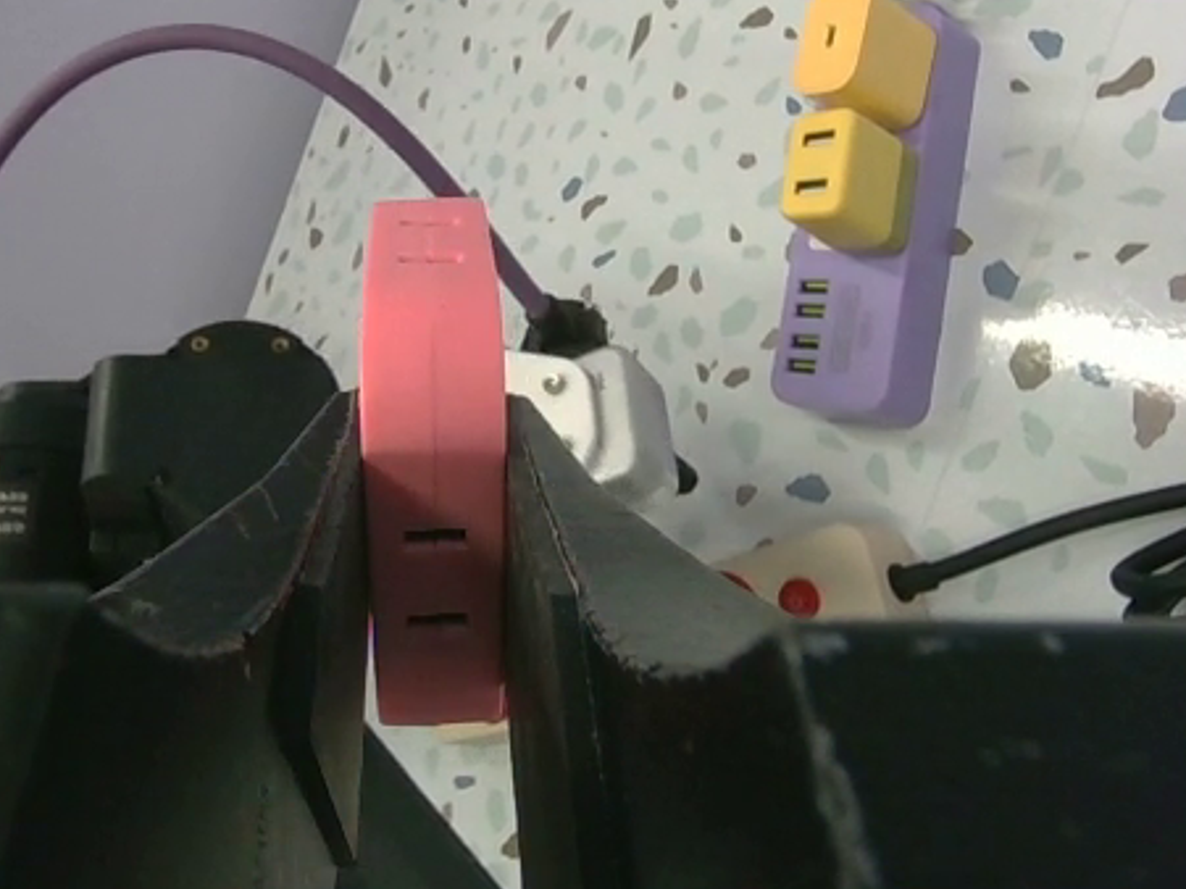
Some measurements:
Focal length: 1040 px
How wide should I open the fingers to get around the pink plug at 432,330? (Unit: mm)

16

